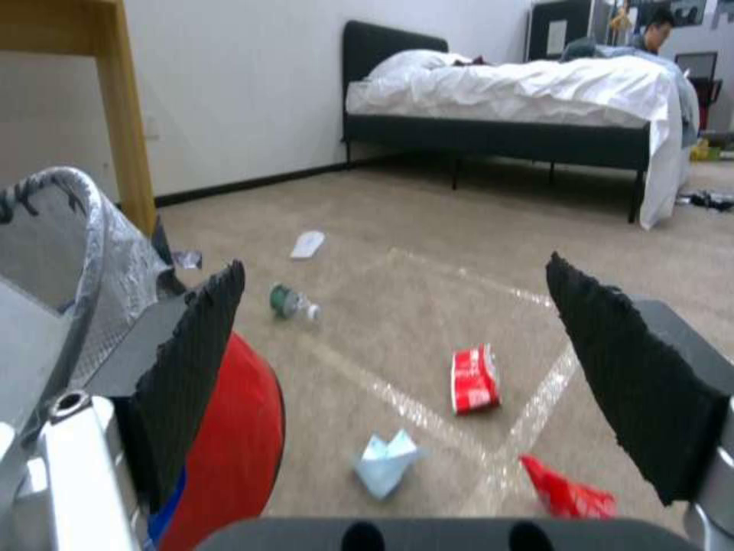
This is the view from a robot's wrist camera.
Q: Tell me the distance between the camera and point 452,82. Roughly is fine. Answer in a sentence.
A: Its depth is about 2.2 m.
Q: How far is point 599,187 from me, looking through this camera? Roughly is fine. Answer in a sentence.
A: I'd estimate 2.3 m.
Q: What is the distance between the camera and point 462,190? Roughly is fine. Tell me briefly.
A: 2.4 m from the camera.
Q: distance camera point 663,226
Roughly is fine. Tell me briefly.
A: About 1.7 m from the camera.
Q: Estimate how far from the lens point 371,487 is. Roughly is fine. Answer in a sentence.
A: The depth is 0.6 m.
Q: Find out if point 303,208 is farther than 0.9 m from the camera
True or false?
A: True
